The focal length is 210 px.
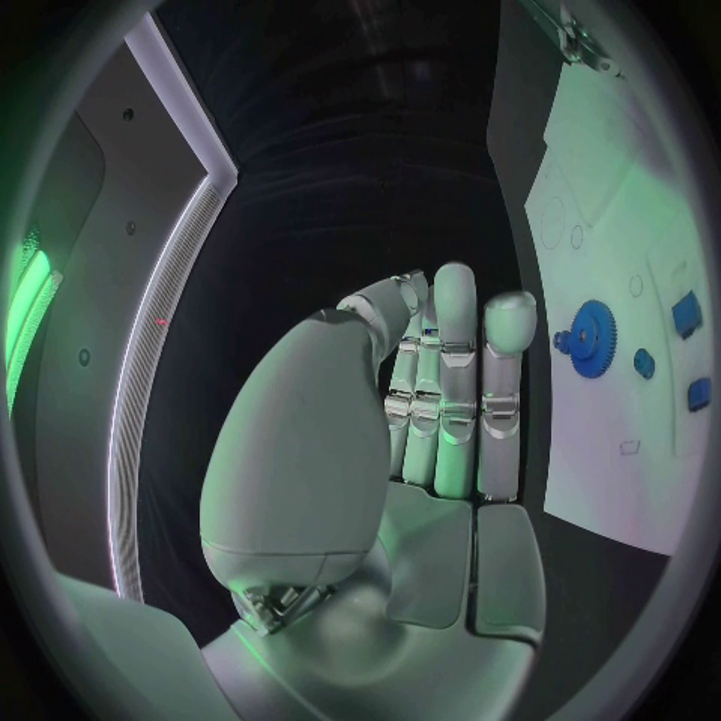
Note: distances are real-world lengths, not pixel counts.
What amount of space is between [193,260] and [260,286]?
30.32 inches

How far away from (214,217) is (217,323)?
0.893 m

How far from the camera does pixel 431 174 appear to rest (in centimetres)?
78.6

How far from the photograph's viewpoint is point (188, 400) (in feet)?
2.338

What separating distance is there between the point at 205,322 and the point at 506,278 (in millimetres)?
1329

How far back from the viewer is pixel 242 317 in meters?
0.773

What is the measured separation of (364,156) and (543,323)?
1147 millimetres

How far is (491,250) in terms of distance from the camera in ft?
2.075

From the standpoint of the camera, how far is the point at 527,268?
27.1 cm

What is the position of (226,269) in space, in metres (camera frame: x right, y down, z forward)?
(-0.749, -0.397, 0.905)

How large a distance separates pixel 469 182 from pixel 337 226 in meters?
0.653

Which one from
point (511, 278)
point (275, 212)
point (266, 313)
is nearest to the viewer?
point (511, 278)

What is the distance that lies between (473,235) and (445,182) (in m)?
0.294

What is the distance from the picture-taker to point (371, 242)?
0.740 metres

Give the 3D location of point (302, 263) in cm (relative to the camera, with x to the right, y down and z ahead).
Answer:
(-25.5, -32.4, 78.2)

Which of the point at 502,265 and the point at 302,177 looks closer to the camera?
the point at 502,265

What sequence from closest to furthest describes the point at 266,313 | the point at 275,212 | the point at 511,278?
the point at 511,278
the point at 266,313
the point at 275,212

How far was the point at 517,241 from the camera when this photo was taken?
1.018 feet

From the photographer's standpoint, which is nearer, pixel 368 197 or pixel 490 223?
pixel 490 223

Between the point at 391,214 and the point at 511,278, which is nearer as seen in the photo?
the point at 511,278

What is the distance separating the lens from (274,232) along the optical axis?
2.933 feet

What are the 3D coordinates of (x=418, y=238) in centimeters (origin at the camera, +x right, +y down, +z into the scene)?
(20.8, -37.8, 70.5)

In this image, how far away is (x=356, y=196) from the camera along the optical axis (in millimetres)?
836
